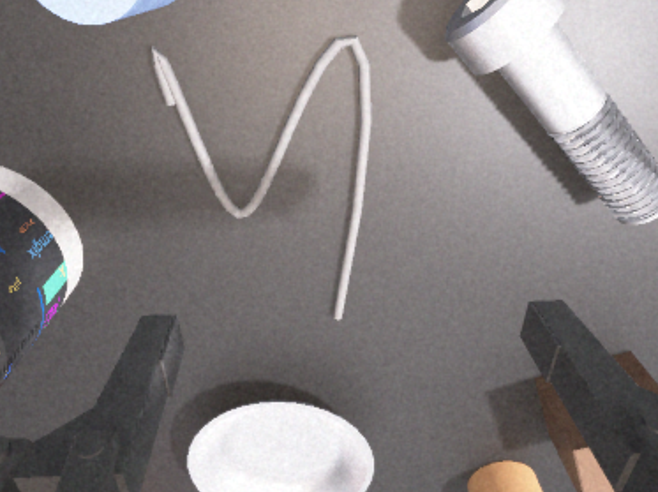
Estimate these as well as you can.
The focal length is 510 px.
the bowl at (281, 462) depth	10 inches
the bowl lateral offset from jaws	Left 1 inch
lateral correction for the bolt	Right
